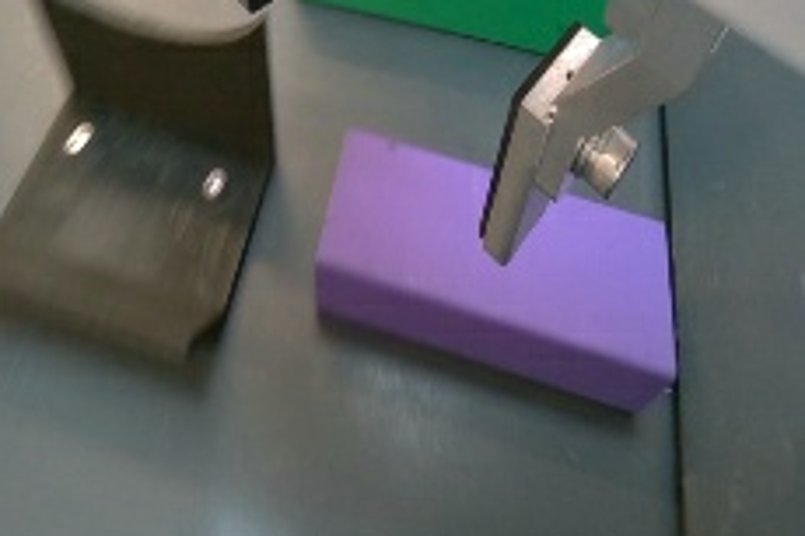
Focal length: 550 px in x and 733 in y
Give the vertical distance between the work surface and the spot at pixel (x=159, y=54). Approx. 4.7 cm
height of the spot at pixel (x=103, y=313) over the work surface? Approx. 3.7 cm
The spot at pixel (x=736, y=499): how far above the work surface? Approx. 2.2 cm
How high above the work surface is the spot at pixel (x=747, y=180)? Approx. 3.5 cm
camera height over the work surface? Approx. 23.8 cm
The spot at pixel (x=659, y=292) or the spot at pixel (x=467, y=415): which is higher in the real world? The spot at pixel (x=659, y=292)
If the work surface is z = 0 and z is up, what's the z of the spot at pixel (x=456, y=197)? Approx. 3.5 cm
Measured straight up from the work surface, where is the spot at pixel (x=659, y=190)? Approx. 0.0 cm
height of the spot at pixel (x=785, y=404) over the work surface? Approx. 3.7 cm
